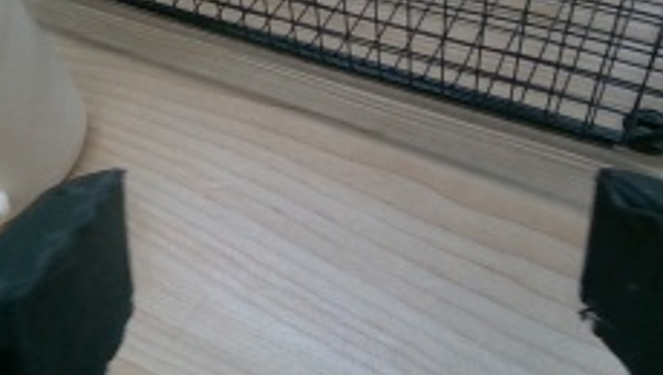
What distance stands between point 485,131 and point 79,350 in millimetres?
187

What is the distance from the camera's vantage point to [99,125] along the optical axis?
25.8cm

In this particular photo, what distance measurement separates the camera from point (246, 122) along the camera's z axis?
0.250 m

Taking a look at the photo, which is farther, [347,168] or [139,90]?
[139,90]

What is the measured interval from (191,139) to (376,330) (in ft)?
0.356

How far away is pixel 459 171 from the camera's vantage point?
0.739 ft

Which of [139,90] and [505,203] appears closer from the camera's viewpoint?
[505,203]

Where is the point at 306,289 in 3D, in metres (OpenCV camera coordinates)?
(-0.008, 0.033, 0.203)

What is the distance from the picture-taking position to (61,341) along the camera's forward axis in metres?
0.071

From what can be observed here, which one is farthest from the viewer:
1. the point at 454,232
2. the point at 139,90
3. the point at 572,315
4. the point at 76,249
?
the point at 139,90

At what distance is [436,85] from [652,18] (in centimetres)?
9.5

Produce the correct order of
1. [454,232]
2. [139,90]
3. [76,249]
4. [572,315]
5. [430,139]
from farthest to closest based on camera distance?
[139,90]
[430,139]
[454,232]
[572,315]
[76,249]

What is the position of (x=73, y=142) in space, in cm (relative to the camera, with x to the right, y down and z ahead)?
(-10.0, -1.7, 23.8)

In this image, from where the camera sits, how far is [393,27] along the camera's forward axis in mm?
264

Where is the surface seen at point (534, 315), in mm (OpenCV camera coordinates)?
(60, 38, 191)

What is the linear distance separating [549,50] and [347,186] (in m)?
0.102

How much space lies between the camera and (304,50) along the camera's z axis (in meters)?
0.264

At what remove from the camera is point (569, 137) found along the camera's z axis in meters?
0.229

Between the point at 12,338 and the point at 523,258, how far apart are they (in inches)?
6.65

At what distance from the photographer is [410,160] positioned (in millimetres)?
230

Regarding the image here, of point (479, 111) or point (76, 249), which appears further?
point (479, 111)

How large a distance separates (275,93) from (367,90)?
0.038m

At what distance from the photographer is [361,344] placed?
0.626 ft
